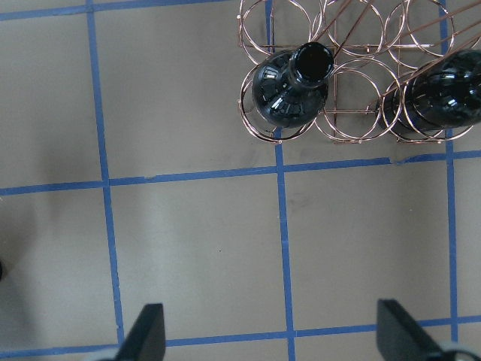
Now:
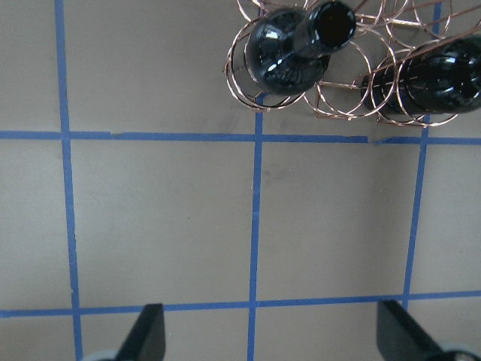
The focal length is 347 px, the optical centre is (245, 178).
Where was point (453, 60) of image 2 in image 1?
[453, 76]
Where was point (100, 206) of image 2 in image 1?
[139, 245]
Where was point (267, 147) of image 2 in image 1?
[289, 177]
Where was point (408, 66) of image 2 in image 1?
[412, 86]
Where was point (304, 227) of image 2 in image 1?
[335, 253]
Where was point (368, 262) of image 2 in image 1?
[407, 285]
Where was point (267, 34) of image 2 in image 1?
[267, 75]
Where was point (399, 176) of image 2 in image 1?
[428, 194]
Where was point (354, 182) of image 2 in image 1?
[381, 203]
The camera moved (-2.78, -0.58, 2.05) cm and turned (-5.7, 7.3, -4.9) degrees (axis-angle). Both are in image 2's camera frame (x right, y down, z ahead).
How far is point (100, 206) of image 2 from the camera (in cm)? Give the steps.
Match in image 1: (139, 245)
Lens distortion: small
Without the rotation = (139, 245) rotated by (5.7, -7.3, 4.9) degrees = (86, 201)
Disparity in x = 86 - 100 = -14 px
Pixels from centre = 86 - 245 = -159 px
Depth = (focal length × move right - pixels from centre × move ahead) / disparity = (347 × (-2.78) - (-159) × 2.05) / (-14) = (-964.66 - (-325.95)) / (-14) = -638.71 / (-14) = 45.6 cm
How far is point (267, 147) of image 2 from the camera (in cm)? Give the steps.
Match in image 1: (289, 177)
Lens distortion: small
Without the rotation = (289, 177) rotated by (5.7, -7.3, 4.9) degrees = (246, 144)
Disparity in x = 246 - 267 = -21 px
Pixels from centre = 246 - 245 = 1 px
Depth = (focal length × move right - pixels from centre × move ahead) / disparity = (347 × (-2.78) - 1 × 2.05) / (-21) = (-964.66 - 2.05) / (-21) = -966.71 / (-21) = 46.0 cm
